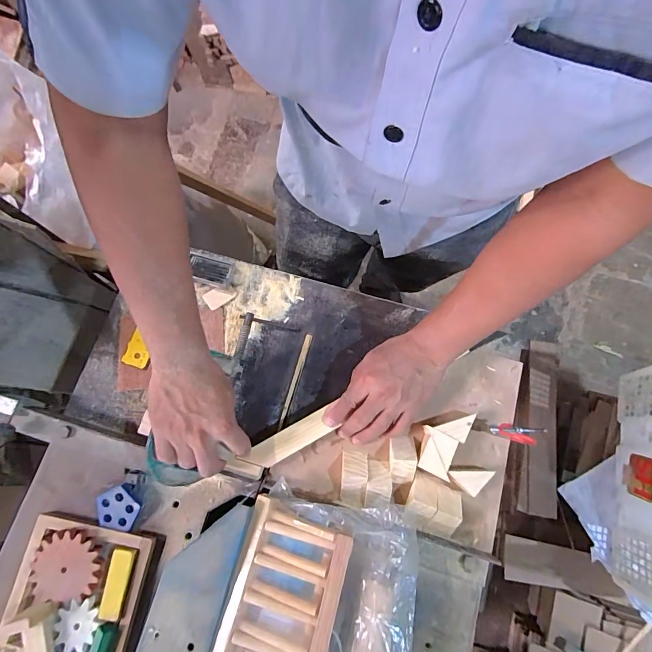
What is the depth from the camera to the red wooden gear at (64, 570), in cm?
47.5
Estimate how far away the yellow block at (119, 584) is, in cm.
46.9
